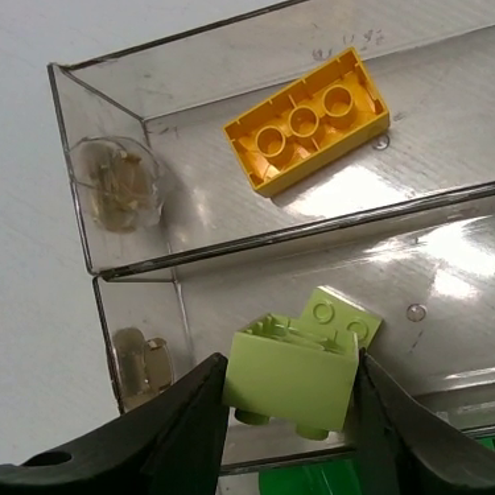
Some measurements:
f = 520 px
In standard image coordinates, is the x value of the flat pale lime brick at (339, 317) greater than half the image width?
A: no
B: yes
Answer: B: yes
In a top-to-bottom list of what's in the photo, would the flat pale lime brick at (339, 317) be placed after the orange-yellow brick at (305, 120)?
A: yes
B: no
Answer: A: yes
